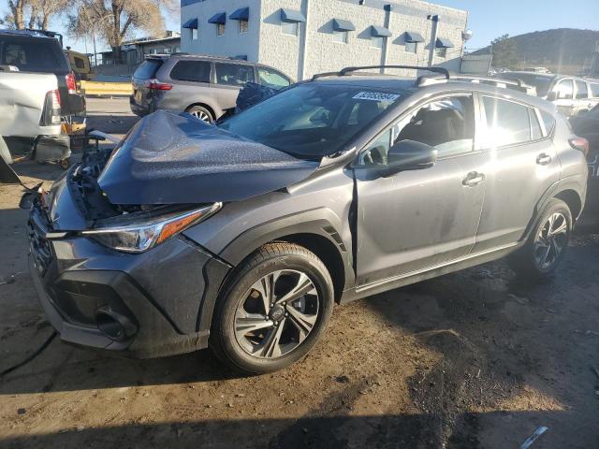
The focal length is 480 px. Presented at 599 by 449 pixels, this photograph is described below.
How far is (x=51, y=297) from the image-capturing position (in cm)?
242

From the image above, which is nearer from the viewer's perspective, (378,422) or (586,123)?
(378,422)

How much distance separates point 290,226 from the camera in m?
2.57

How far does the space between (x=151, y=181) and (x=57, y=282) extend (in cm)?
67

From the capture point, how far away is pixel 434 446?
2.35m

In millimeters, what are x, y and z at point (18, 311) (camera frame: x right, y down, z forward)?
(-1938, 597, 3275)

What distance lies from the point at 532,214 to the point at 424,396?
6.80ft

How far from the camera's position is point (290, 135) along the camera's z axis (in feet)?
11.0

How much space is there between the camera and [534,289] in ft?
14.1

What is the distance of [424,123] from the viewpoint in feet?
11.4

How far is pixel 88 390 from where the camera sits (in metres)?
2.59

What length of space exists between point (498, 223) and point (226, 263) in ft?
7.64

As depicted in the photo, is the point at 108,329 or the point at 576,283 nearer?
the point at 108,329

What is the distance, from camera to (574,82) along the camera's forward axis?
44.6ft

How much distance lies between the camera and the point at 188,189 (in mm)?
2336

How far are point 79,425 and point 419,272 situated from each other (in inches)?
89.3

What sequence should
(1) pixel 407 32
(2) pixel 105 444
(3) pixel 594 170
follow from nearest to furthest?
(2) pixel 105 444 → (3) pixel 594 170 → (1) pixel 407 32

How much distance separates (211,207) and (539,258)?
10.9 ft

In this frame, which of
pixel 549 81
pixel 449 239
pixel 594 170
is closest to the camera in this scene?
pixel 449 239

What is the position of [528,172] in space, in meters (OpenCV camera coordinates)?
(1.82, -0.41, 3.78)

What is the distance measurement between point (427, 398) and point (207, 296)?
1.39m

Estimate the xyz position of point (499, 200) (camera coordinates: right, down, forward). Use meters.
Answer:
(1.52, -0.18, 3.62)
